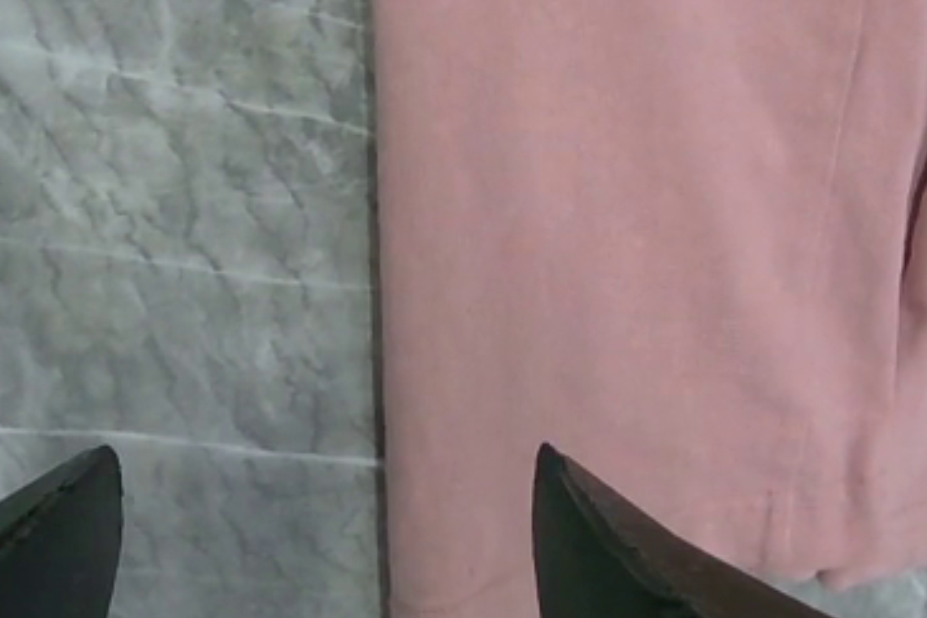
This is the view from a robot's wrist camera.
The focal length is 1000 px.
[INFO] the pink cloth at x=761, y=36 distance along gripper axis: 114 mm
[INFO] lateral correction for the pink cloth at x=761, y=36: right
